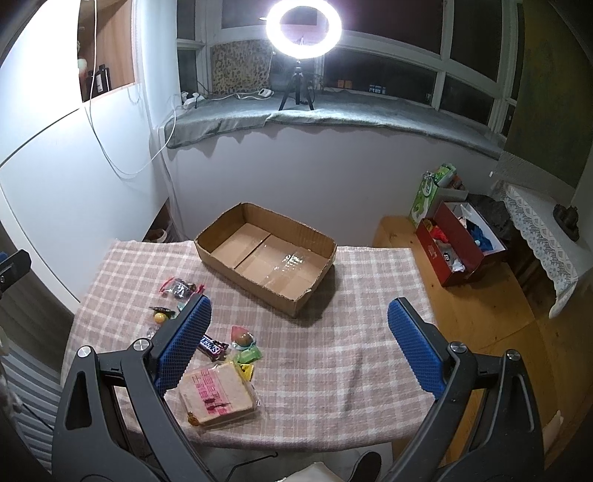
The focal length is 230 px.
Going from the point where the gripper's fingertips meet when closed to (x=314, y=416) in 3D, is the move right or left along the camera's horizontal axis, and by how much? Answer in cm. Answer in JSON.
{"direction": "right", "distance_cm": 2.4}

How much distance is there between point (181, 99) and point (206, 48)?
19.17 inches

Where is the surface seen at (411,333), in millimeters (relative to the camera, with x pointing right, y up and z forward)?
(51, -45, 86)

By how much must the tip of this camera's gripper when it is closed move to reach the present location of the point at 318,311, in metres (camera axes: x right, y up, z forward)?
(0.038, -0.106, 0.276)

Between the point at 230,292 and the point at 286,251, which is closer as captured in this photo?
the point at 230,292

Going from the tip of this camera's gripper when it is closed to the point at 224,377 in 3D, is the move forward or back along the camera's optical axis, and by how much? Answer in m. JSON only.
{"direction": "forward", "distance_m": 0.141}

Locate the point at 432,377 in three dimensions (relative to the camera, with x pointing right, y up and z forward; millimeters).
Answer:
(51, -54, 63)

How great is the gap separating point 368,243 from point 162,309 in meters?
0.98

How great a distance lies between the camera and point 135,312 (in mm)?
366

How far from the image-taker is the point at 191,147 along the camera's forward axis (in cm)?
75.1

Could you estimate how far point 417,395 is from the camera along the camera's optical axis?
271mm

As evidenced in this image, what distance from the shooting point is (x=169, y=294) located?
16.19 inches

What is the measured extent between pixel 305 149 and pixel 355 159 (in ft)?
0.64

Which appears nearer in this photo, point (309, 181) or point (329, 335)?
point (329, 335)

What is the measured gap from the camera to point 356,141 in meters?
0.76

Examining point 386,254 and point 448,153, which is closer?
point 386,254

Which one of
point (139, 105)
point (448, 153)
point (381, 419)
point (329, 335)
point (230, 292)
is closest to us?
point (381, 419)

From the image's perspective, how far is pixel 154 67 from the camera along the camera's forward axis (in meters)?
0.56

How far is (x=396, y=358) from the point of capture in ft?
1.08

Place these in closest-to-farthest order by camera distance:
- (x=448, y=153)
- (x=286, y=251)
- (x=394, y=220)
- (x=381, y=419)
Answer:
1. (x=381, y=419)
2. (x=286, y=251)
3. (x=448, y=153)
4. (x=394, y=220)

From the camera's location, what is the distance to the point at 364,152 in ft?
2.60

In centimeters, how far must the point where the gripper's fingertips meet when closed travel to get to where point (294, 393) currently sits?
26.4

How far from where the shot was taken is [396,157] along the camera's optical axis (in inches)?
31.68

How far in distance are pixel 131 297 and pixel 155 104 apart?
711mm

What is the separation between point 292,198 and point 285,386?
0.74 meters

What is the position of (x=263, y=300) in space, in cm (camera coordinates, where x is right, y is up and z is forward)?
(-6.4, -12.6, 41.7)

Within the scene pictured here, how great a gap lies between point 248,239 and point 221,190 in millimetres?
452
